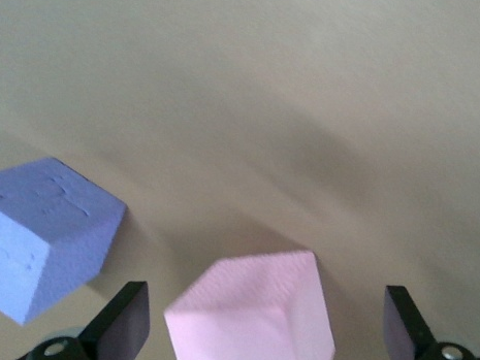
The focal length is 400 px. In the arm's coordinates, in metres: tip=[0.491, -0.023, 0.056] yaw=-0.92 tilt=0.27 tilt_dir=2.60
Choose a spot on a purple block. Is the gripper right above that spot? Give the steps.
Purple block: at (36, 237)
Going straight down, the gripper lands at: (280, 282)
Offset right in the image ≈ -0.117 m
Offset up in the image ≈ 0.018 m
Image right, in the arm's axes = (cos(yaw), sin(yaw)) = (cos(-0.92), sin(-0.92)) = (0.606, -0.796)
Image up, in the arm's axes = (-sin(yaw), cos(yaw)) = (0.796, 0.606)
Move = offset right × image right + offset up × image up = -0.117 × (0.606, -0.796) + 0.018 × (0.796, 0.606) = (-0.057, 0.104) m
New position = tip + move = (0.491, -0.023) + (-0.057, 0.104) = (0.434, 0.081) m
Length of the move = √((-0.057)² + 0.104²) = 0.119 m
Lined up (within 0.02 m)? 0.119 ≥ 0.02, so no
